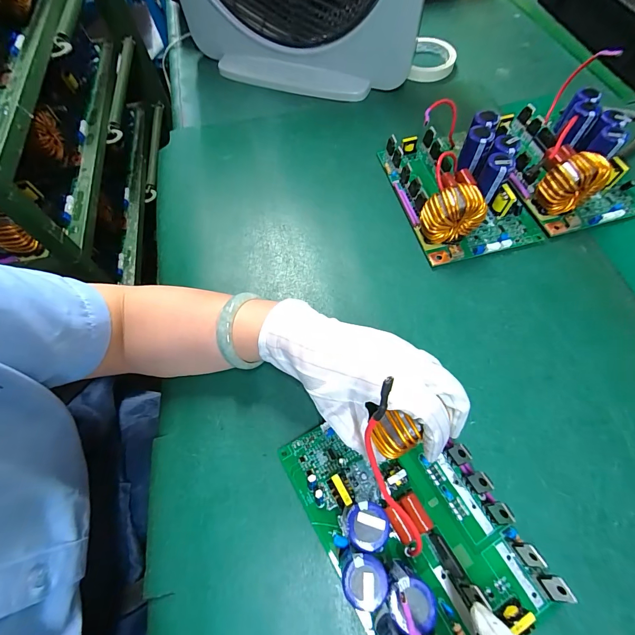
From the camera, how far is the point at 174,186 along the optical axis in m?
0.454

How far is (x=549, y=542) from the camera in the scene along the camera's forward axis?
266 mm

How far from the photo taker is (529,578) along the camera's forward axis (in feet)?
0.828

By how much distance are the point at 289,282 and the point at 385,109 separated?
33.5 cm

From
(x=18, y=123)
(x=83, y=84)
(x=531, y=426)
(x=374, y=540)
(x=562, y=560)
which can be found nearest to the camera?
(x=374, y=540)

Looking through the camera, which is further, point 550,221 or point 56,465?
point 550,221

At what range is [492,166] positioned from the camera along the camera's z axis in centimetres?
37.5

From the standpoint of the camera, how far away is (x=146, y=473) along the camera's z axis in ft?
1.278

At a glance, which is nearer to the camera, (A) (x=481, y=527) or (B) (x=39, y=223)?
(A) (x=481, y=527)

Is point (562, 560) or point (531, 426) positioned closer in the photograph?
point (562, 560)

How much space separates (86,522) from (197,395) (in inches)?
5.27

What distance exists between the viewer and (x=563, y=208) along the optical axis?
38.2 centimetres

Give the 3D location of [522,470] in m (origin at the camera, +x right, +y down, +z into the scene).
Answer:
(0.179, 0.133, 0.292)

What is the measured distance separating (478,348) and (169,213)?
1.332 feet

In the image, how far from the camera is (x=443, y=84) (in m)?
0.534

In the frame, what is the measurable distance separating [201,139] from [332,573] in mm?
544

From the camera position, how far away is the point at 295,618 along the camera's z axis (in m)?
0.253

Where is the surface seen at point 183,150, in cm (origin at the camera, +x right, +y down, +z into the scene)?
(-19.5, -24.2, 48.5)

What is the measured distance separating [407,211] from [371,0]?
0.288m

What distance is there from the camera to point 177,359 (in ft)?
1.011

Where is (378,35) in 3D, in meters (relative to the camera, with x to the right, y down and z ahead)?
(0.085, -0.390, 0.462)

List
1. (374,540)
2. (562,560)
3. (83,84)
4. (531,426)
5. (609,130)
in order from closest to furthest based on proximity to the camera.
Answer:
(374,540) → (562,560) → (531,426) → (609,130) → (83,84)

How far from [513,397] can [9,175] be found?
0.531 m
